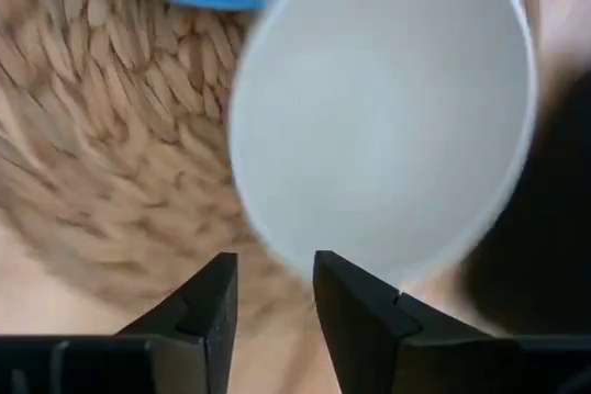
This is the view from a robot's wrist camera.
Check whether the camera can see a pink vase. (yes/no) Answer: No
By how much, and which way, is the bowl @ <381, 132> off to the side of the gripper? A rough figure will do. Answer: Right: 7 cm
